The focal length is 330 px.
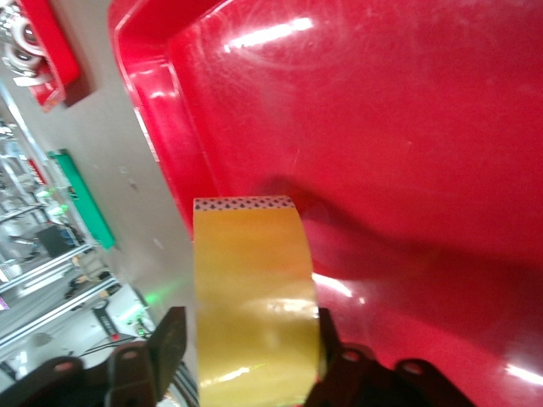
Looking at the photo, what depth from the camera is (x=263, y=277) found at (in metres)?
0.14

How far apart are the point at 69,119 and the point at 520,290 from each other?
29.29 inches

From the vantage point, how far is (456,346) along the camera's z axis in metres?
0.15

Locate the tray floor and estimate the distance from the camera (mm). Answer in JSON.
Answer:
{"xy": [408, 169], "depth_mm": 128}

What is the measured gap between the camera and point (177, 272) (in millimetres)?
530

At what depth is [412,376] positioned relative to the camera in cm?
10.1

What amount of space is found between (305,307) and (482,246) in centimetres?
7.0

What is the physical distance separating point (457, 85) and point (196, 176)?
0.20 meters

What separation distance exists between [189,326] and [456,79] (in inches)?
27.76

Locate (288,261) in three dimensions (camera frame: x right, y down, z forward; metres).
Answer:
(0.006, 0.024, 0.139)

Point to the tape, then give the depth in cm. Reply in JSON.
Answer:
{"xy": [252, 297], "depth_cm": 13.3}

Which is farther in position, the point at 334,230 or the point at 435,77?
the point at 334,230

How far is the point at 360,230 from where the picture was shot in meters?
0.16

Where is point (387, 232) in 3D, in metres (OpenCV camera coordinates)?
(0.052, 0.013, 0.151)

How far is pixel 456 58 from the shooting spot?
98 mm

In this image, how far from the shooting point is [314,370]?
135mm

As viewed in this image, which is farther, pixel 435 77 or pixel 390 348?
pixel 390 348

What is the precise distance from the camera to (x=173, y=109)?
0.24m

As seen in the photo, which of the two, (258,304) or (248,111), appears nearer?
(258,304)
